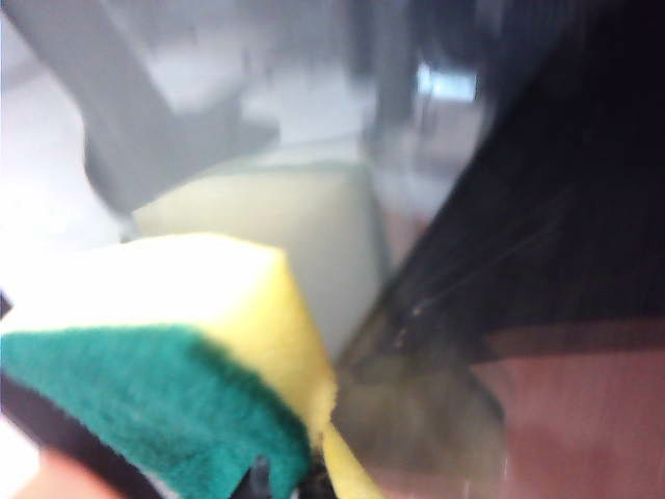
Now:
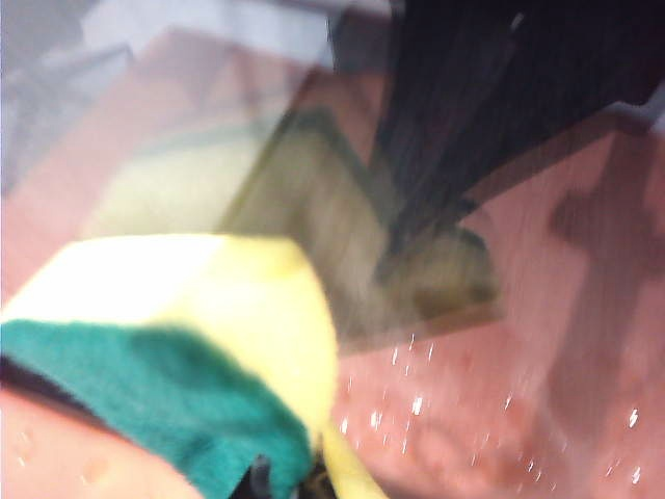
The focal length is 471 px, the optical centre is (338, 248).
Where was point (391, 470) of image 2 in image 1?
out of view
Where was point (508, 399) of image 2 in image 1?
out of view
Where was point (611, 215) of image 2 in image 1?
out of view
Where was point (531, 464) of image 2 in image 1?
out of view
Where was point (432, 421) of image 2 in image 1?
out of view
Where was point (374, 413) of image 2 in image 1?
out of view
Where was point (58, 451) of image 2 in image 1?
out of view
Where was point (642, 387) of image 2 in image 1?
out of view
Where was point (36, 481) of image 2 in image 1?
out of view
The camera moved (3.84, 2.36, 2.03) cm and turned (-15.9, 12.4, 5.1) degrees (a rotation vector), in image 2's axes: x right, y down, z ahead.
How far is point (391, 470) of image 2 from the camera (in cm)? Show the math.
Match in image 1: out of view, so can't triangulate
Estimated depth ~ 39.0 cm
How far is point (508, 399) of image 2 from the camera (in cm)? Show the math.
Match in image 1: out of view, so can't triangulate
Estimated depth ~ 41.7 cm
